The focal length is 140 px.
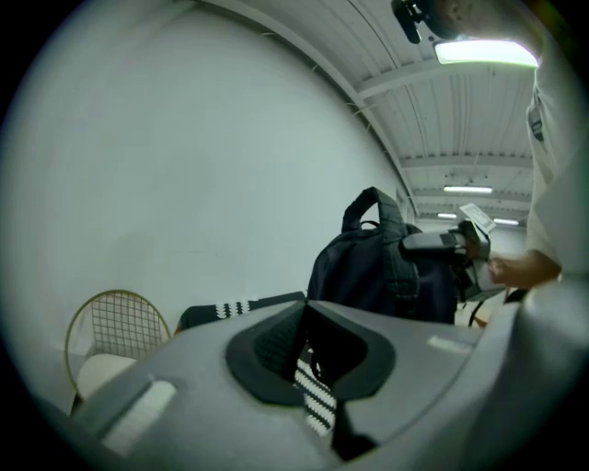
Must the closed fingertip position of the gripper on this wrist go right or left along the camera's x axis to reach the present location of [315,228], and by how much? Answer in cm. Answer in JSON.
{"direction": "right", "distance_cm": 12.8}

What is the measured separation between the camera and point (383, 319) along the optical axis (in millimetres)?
69

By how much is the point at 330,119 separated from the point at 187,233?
5.503 ft

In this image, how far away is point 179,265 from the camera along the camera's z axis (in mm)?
570

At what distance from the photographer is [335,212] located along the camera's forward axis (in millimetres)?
1353

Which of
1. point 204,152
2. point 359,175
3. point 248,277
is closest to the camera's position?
point 204,152

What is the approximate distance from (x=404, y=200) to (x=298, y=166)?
3589 mm

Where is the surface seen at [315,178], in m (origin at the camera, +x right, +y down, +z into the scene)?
(0.138, -0.486, 1.157)

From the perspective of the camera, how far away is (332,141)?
128.2 cm

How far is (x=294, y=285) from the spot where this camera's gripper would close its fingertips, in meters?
1.03

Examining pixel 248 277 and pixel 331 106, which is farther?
pixel 331 106

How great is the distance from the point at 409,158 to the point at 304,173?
2.99m

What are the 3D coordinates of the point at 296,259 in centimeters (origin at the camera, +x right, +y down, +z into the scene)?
(-1.9, 20.4, 107.0)

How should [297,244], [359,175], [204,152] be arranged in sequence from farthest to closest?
[359,175], [297,244], [204,152]

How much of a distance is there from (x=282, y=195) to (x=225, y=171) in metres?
0.41

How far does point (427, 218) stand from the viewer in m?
3.60

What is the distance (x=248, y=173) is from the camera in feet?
2.56

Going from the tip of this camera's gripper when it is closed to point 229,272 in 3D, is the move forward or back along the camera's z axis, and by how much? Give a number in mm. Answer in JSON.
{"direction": "forward", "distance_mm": 643}

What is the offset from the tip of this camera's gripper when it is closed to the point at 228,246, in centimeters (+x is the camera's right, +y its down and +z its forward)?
(-41.1, 2.3, 63.3)

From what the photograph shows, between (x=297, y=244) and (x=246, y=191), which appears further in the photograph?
(x=297, y=244)

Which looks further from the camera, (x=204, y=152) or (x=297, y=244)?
(x=297, y=244)

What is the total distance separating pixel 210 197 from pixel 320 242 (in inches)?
36.34

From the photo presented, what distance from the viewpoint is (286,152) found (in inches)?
37.42

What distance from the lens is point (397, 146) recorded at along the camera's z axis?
216.5 cm

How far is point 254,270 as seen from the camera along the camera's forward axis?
2.801ft

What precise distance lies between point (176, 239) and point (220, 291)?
377 mm

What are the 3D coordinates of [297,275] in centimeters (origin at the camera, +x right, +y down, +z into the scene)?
(-1.3, 33.6, 108.8)
